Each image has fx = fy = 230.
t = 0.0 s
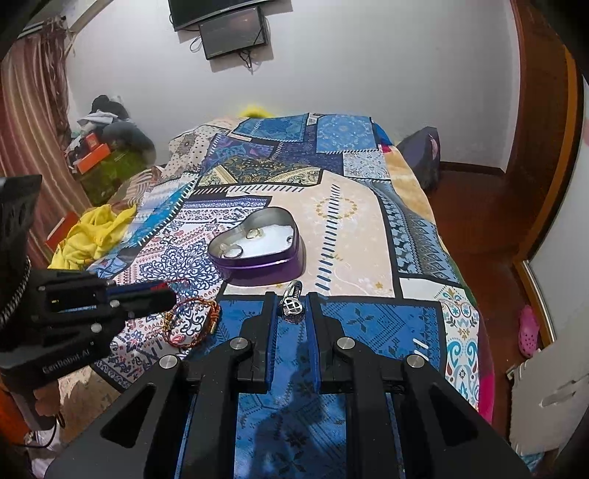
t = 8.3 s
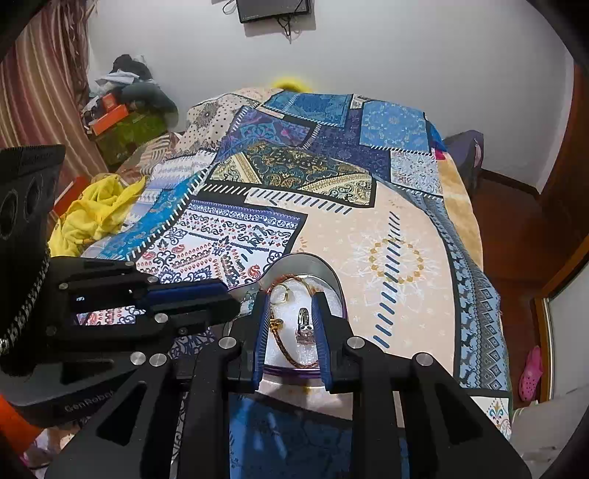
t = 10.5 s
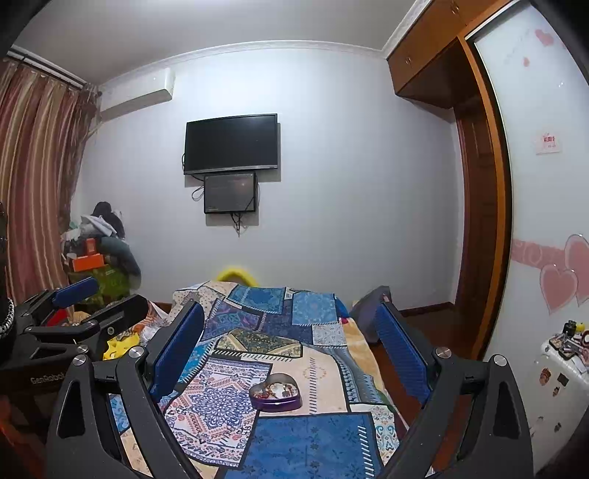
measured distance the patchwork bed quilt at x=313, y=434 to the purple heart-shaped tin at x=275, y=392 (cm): 12.8
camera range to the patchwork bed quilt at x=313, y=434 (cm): 27.2
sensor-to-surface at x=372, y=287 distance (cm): 179.4
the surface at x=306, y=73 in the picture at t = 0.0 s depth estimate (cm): 111.3
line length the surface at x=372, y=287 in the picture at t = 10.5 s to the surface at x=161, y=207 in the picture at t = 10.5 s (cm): 187.5
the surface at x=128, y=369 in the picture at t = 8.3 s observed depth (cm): 5.9
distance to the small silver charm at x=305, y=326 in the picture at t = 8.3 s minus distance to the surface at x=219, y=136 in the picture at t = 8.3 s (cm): -36.7
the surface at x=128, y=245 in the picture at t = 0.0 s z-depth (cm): 30.0
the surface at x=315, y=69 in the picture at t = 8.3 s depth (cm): 103.0
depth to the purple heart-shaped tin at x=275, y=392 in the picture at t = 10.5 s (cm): 38.2
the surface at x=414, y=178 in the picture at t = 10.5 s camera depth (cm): 167.8
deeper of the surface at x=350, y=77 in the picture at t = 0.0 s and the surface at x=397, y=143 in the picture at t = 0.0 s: surface at x=397, y=143 in the picture at t = 0.0 s
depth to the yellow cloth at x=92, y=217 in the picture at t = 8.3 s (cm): 48.4
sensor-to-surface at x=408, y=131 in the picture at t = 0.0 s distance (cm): 127.5
